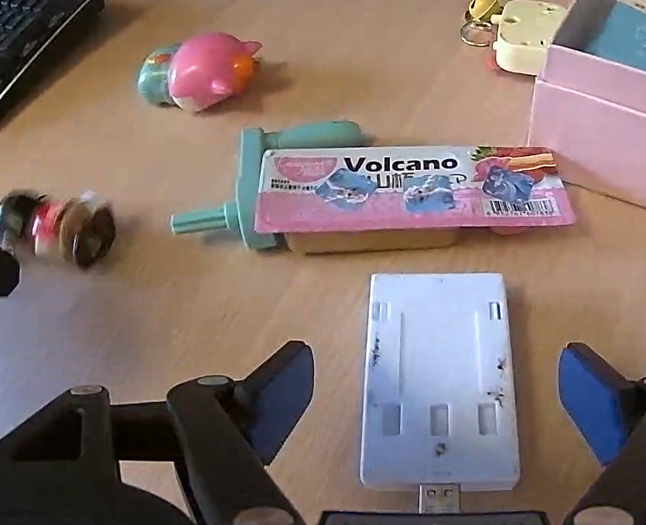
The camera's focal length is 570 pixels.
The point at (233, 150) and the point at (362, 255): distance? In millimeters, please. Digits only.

99

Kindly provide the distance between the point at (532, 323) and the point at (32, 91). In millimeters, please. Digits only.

364

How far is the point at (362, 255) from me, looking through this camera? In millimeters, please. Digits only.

244

